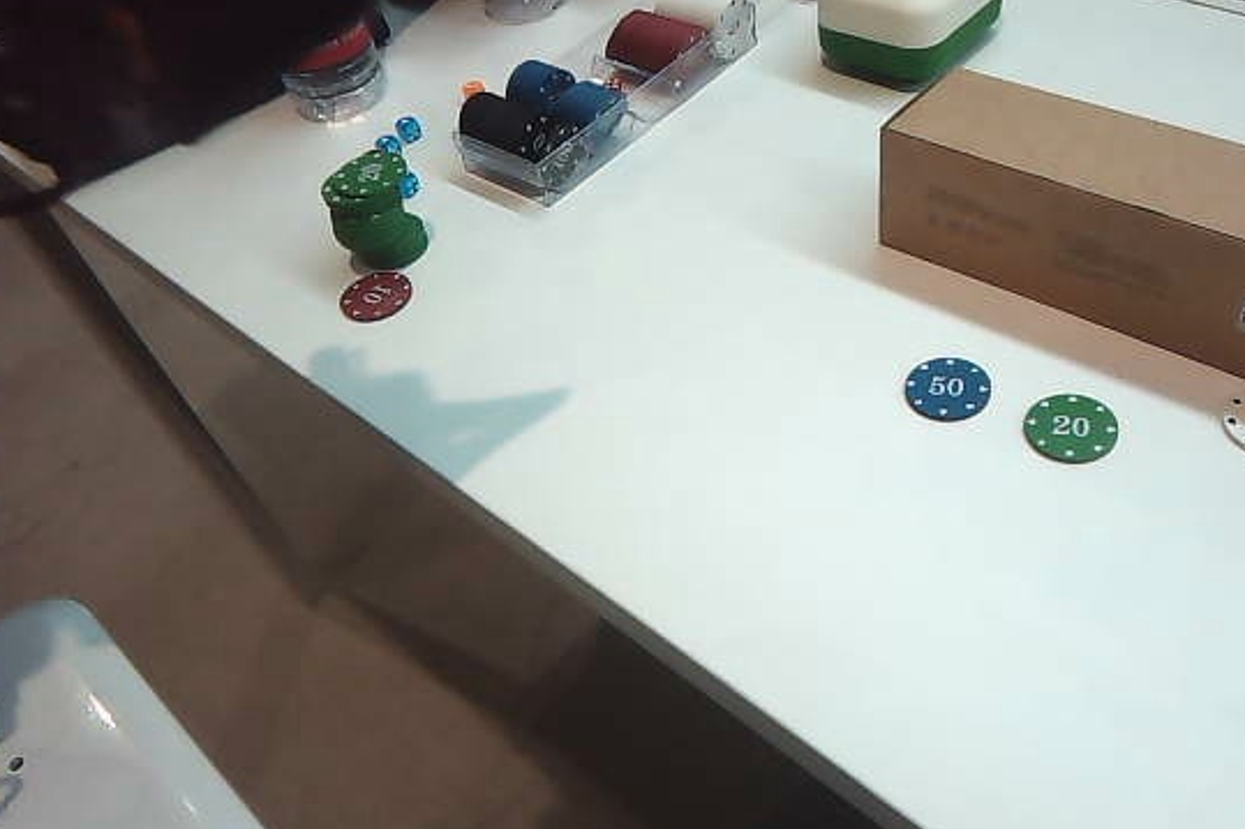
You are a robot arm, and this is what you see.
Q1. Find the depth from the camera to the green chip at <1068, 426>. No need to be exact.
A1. About 45 cm from the camera.

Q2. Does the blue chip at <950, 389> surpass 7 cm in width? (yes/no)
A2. no

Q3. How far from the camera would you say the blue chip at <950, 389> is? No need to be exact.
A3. The blue chip at <950, 389> sits about 48 cm away.

